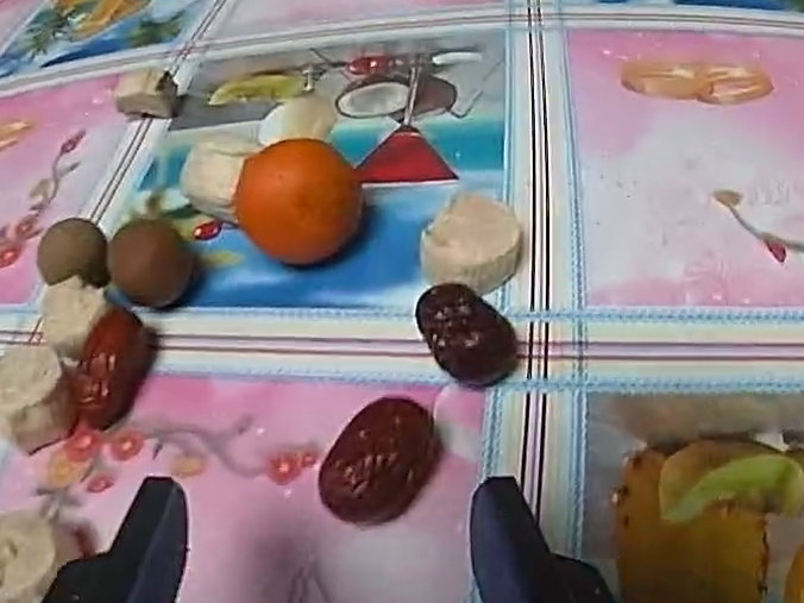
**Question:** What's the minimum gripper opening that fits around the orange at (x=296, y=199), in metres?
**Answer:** 0.034 metres

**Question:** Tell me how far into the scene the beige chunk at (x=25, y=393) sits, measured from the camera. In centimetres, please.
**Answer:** About 17.6 centimetres.

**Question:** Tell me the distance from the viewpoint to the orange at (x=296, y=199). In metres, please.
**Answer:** Maybe 0.184 metres.

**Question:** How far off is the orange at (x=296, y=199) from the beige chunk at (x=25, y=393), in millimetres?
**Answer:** Somewhere around 86 millimetres.

